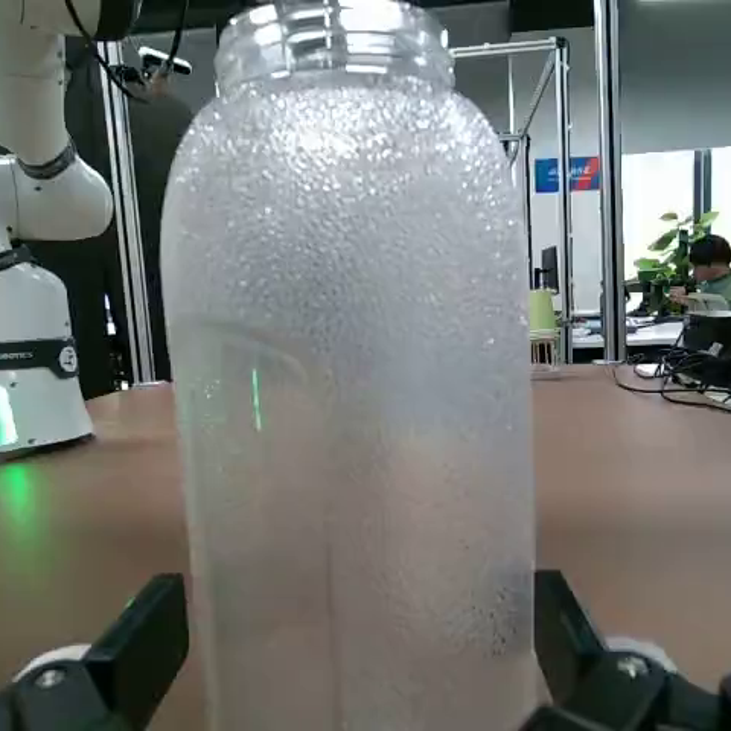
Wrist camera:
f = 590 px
How far up or down in the gripper frame must the TCP shift to be aligned with the bottle @ [343, 247]?
(A) down 8.2 cm
(B) up 8.2 cm
(B)
What side-to-side motion aligns the claw with the bottle @ [343, 247]?
left 0.2 cm
